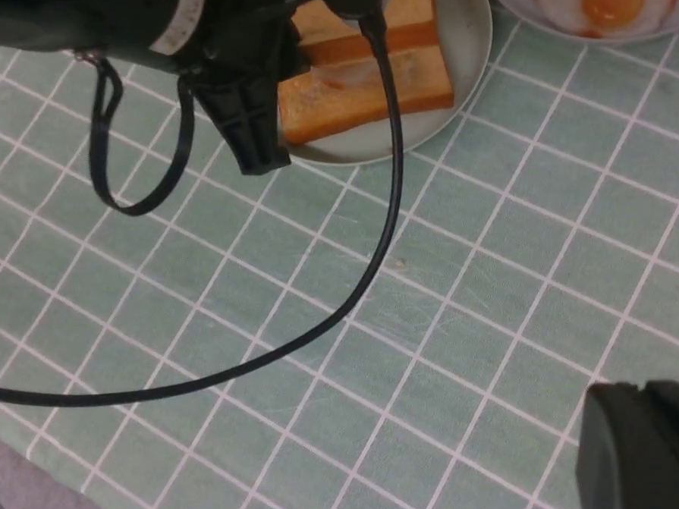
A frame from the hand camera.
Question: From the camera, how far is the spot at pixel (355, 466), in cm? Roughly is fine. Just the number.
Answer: 41

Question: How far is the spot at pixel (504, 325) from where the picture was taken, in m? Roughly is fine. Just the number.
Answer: 0.42

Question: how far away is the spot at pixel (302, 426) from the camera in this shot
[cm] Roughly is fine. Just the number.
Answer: 43

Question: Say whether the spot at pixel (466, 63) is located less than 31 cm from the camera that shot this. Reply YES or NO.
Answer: NO

